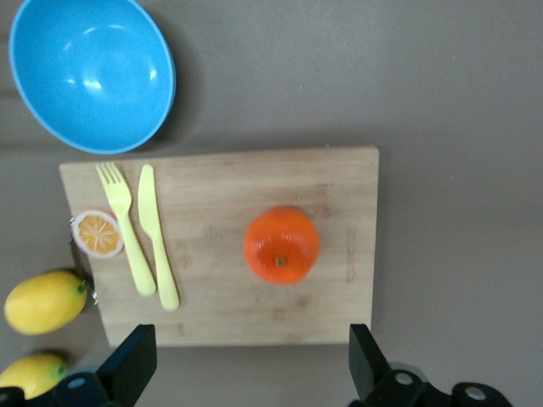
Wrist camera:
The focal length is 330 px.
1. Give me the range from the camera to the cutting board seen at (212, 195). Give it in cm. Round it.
35
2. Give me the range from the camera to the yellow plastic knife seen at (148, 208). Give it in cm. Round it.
35
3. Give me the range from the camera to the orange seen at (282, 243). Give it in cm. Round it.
30
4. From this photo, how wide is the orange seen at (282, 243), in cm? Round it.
7
